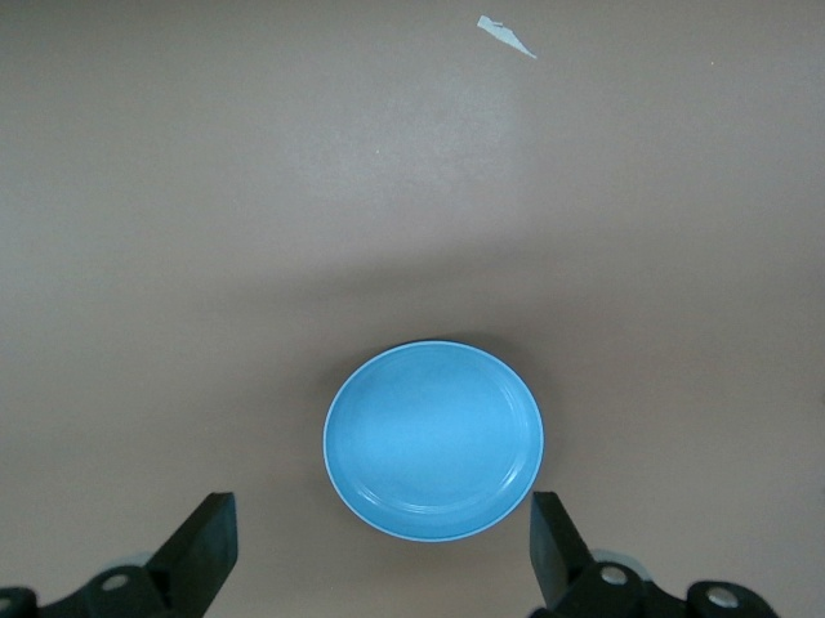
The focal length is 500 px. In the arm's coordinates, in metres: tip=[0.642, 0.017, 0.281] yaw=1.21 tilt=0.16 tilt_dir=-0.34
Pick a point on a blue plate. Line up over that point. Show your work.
Blue plate: pixel (435, 439)
Going straight down, the gripper lands at: (403, 303)
Gap right in the image ~ 0.027 m
Gap up in the image ~ -0.130 m
Image right, in the arm's axes = (cos(yaw), sin(yaw)) = (cos(1.21), sin(1.21)) = (0.353, 0.936)
Image up, in the arm's axes = (-sin(yaw), cos(yaw)) = (-0.936, 0.353)
Move = gap right * image right + gap up * image up = 0.027 * (0.353, 0.936) + (-0.130) * (-0.936, 0.353) = (0.131, -0.021) m
Target = tip + move = (0.642, 0.017) + (0.131, -0.021) = (0.773, -0.004) m
Length of the move = sqrt(0.131**2 + (-0.021)**2) = 0.133 m
Lined up before the move (within 0.02 m)? 0.133 >= 0.02, so no
